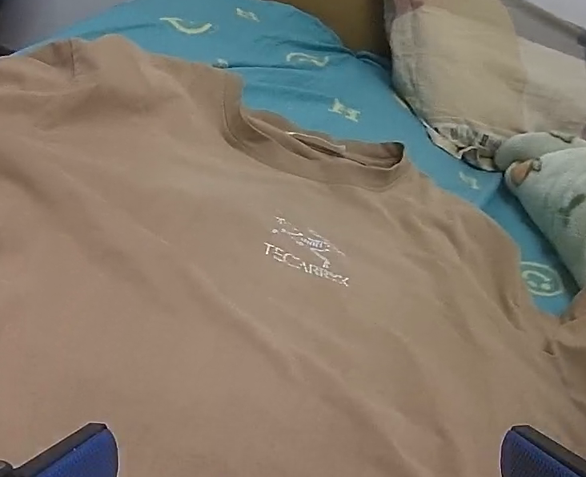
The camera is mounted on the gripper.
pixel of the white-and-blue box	not found
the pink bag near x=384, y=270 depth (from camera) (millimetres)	not in frame
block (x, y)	block not visible
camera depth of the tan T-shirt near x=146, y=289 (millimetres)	307
